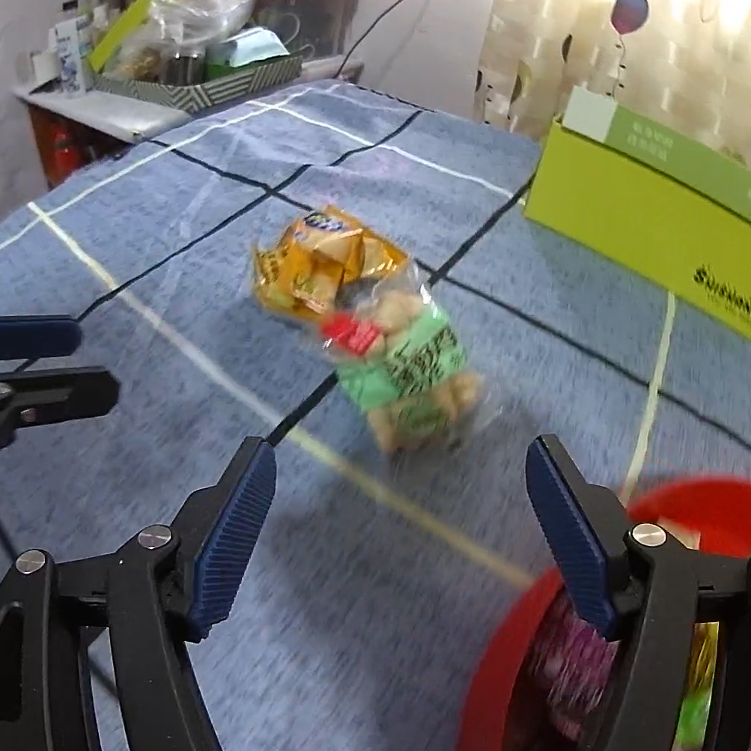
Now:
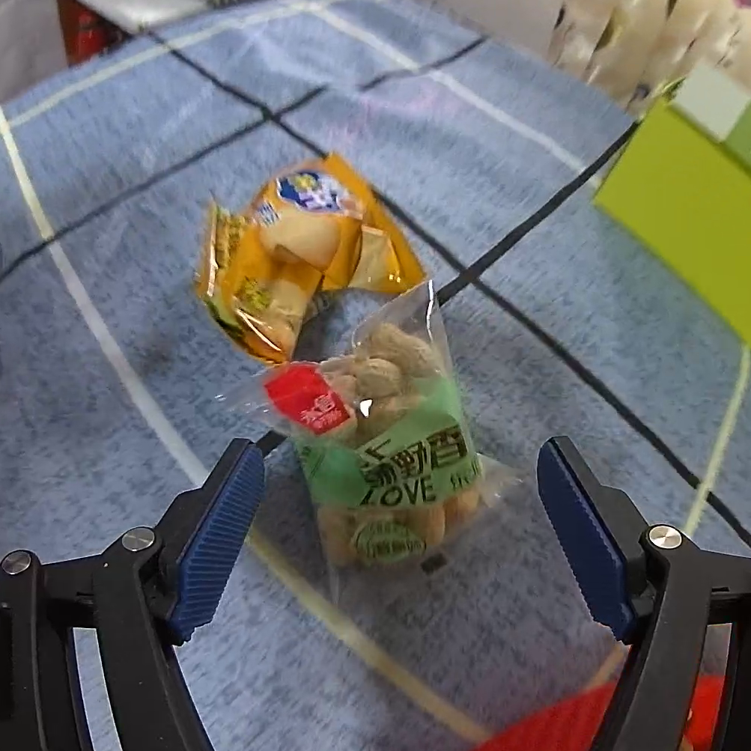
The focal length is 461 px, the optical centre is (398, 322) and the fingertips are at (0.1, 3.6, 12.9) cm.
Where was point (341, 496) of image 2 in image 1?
[382, 401]
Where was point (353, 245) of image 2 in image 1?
[359, 250]
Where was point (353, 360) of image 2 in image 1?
[375, 307]
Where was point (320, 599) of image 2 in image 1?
[380, 484]
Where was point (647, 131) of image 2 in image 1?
[549, 151]
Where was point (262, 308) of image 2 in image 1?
[310, 291]
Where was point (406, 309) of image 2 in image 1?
[401, 276]
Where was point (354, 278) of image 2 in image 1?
[363, 271]
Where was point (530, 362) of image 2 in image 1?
[495, 320]
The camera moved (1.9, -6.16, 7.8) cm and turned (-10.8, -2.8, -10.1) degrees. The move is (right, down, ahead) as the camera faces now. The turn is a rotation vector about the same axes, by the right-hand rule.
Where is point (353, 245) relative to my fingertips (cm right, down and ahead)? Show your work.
Same point in image 1: (359, 250)
Lens distortion: small
Corrected for the turn = (359, 250) rotated by (10.8, 2.8, 10.1) degrees = (402, 154)
Disparity in y = 154 - 245 = -91 px
Pixels from centre = 154 - 322 = -168 px
Depth = (focal length * move down - pixels from centre * move ahead) / disparity = (461 * (-6.16) - (-168) * 7.8) / (-91) = (-2839.76 - (-1310.4)) / (-91) = -1529.36 / (-91) = 16.8 cm
Right of the camera = (x - centre x) * depth / focal length = (353 - 398) * 16.8 / 461 = -1.6 cm
Down from the camera = (y - centre y) * depth / focal length = (245 - 322) * 16.8 / 461 = -2.8 cm
From the fingertips = (right, down, depth) - fingertips = (-1.6, -2.8, 16.8) - (0.1, 3.6, 12.9) = (-1.7, -6.4, 3.9) cm
Between the fingers? no
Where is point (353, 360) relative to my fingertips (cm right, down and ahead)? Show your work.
Same point in image 1: (375, 307)
Lens distortion: small
Corrected for the turn = (375, 307) rotated by (10.8, 2.8, 10.1) degrees = (408, 217)
Disparity in y = 217 - 360 = -143 px
Pixels from centre = 217 - 322 = -105 px
Depth = (focal length * move down - pixels from centre * move ahead) / disparity = (461 * (-6.16) - (-105) * 7.8) / (-143) = (-2839.76 - (-819)) / (-143) = -2020.76 / (-143) = 14.1 cm
Right of the camera = (x - centre x) * depth / focal length = (353 - 398) * 14.1 / 461 = -1.4 cm
Down from the camera = (y - centre y) * depth / focal length = (360 - 322) * 14.1 / 461 = 1.2 cm
From the fingertips = (right, down, depth) - fingertips = (-1.4, 1.2, 14.1) - (0.1, 3.6, 12.9) = (-1.5, -2.4, 1.2) cm
Between the fingers? no
